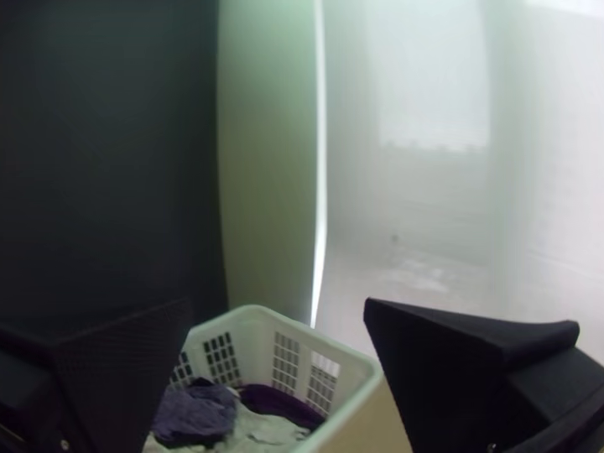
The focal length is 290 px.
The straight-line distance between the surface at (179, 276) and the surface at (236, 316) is 56.7 centimetres.
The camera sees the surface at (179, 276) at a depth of 114.0 centimetres.
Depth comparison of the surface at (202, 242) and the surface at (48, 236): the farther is the surface at (202, 242).
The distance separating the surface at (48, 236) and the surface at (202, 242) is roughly 66.7 centimetres.
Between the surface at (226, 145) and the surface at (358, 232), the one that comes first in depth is the surface at (358, 232).
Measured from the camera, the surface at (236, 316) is 69.8 centimetres away.
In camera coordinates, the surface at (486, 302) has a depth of 57.8 centimetres.
